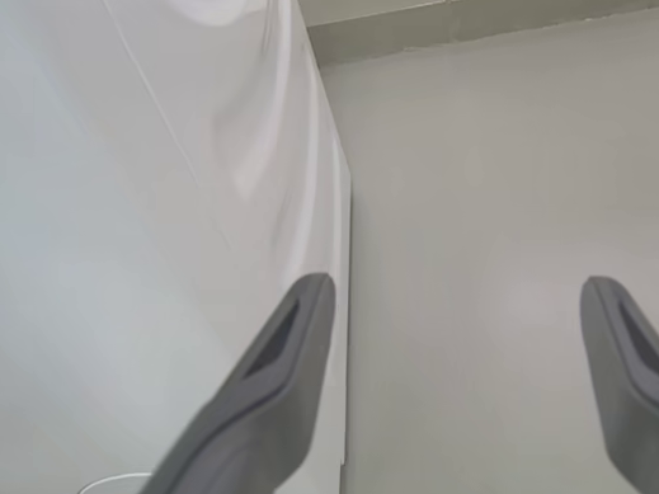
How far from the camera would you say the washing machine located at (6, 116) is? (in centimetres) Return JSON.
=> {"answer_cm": 24.4}
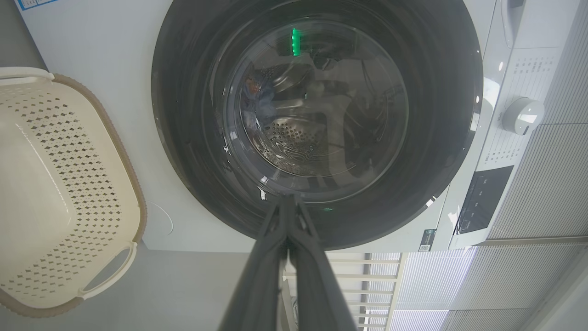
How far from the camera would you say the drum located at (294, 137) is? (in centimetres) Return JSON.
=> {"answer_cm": 40.7}
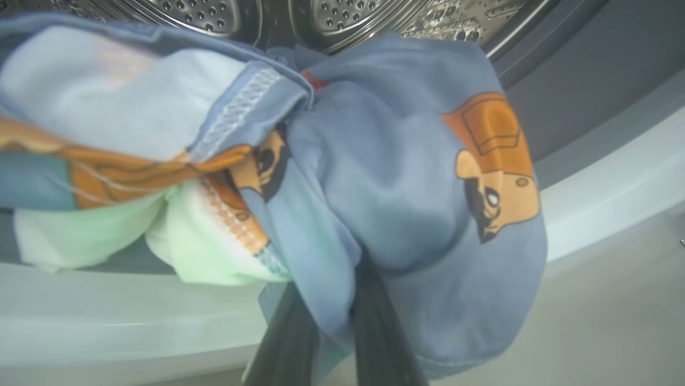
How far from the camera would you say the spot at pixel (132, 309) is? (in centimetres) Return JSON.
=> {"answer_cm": 14.1}
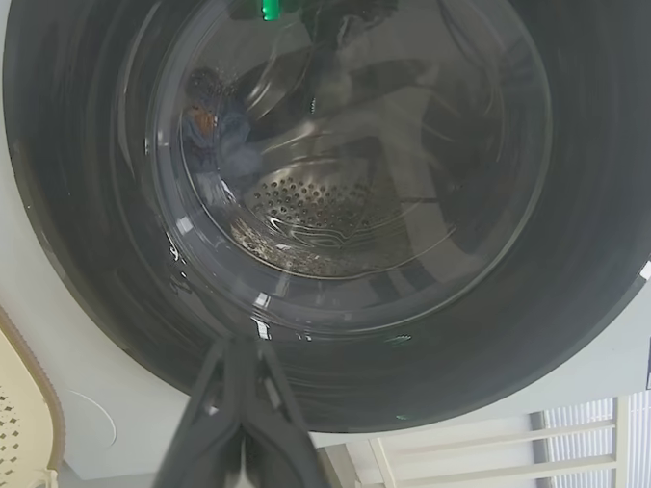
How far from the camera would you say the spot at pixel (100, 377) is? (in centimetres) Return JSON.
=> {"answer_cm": 46.5}
